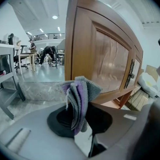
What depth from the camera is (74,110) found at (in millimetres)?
79

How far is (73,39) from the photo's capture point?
0.067 metres

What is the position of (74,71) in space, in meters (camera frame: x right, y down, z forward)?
(-0.011, -0.017, 0.093)

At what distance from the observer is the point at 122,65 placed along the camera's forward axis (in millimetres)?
138

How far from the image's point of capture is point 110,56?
11.3cm

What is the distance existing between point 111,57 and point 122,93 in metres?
0.222

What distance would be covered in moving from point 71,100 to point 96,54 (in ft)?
0.362

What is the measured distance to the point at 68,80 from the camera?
0.321ft

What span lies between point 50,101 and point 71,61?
0.703 m

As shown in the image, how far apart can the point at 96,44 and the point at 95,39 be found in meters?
0.011

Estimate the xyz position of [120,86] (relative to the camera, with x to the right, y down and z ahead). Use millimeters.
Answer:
(195, 34, 184)

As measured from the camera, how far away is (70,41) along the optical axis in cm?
6.8

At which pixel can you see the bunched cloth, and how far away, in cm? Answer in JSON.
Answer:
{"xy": [81, 93], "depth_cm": 7.6}

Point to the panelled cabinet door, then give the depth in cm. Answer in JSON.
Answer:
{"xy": [107, 62], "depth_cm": 11.7}

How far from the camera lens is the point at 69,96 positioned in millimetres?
75

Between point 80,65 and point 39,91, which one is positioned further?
point 39,91

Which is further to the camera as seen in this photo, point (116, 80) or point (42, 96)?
point (42, 96)

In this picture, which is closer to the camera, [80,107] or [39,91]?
[80,107]

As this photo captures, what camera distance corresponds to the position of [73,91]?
0.077 metres
